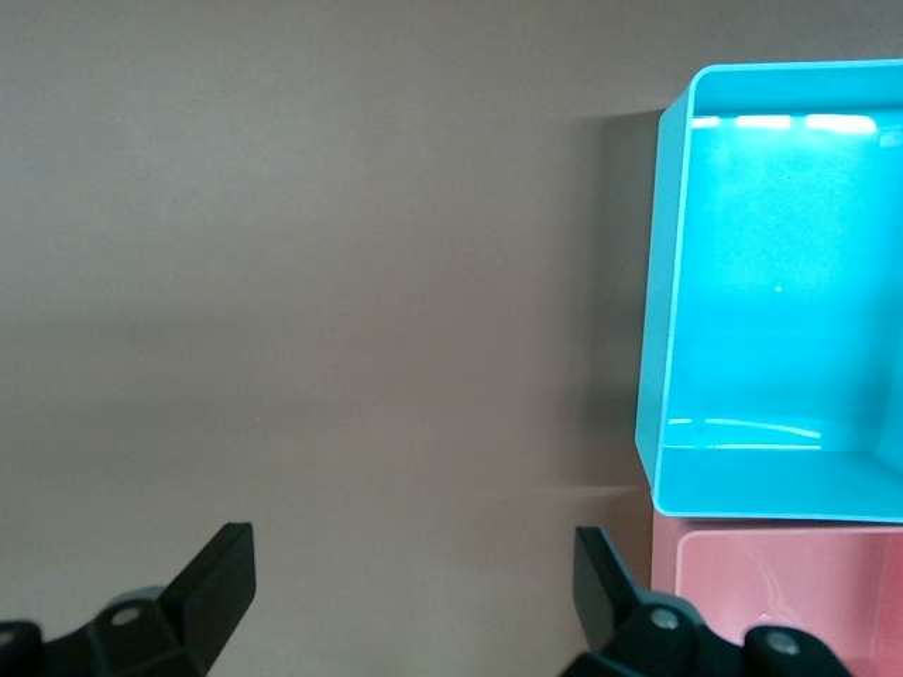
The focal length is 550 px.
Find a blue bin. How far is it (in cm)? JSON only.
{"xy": [769, 415], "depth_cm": 49.5}
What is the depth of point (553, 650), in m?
0.57
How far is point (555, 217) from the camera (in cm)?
46.1
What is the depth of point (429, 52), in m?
0.43
